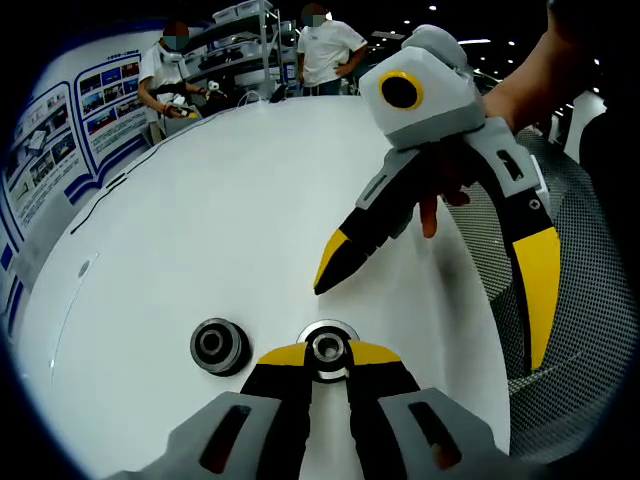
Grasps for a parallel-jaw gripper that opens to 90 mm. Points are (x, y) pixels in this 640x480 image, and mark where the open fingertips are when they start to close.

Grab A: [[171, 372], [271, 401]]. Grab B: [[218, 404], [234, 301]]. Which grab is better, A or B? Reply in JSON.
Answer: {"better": "B", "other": "slips"}

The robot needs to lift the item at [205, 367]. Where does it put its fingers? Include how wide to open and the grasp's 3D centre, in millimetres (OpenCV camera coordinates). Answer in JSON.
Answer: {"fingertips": [[201, 382], [244, 314]], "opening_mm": 67, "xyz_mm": [-76, 77, 131]}

